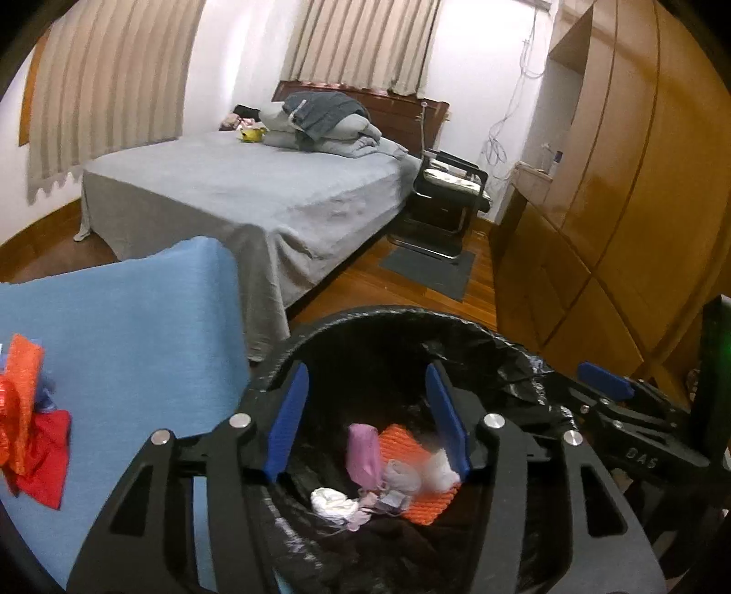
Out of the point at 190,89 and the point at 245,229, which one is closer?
the point at 245,229

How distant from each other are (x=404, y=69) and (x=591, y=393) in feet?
8.621

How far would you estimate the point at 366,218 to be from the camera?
1.280m

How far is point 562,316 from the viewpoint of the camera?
694 mm

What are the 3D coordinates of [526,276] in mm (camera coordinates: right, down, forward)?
(714, -105, 1122)

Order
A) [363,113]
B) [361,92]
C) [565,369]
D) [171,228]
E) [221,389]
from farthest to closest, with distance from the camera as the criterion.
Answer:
1. [361,92]
2. [363,113]
3. [171,228]
4. [565,369]
5. [221,389]

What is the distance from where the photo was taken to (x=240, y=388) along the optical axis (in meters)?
0.257

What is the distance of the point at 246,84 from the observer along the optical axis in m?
2.246

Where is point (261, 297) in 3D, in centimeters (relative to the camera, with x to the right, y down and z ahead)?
(-28.0, -0.6, 70.0)

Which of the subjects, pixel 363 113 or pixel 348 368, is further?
pixel 363 113

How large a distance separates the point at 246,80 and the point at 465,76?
2.330 m

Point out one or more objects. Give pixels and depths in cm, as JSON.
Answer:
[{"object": "black-lined trash bin", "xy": [475, 331], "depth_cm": 32.7}, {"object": "blue-covered table", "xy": [132, 328], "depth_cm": 22.0}]

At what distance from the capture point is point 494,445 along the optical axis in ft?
0.223

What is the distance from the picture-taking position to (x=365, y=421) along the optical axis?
0.329 m

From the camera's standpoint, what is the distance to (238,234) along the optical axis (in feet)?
2.044

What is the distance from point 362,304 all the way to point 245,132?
58.35 inches

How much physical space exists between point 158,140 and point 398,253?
7.666ft

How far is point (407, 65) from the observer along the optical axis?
1.756 m
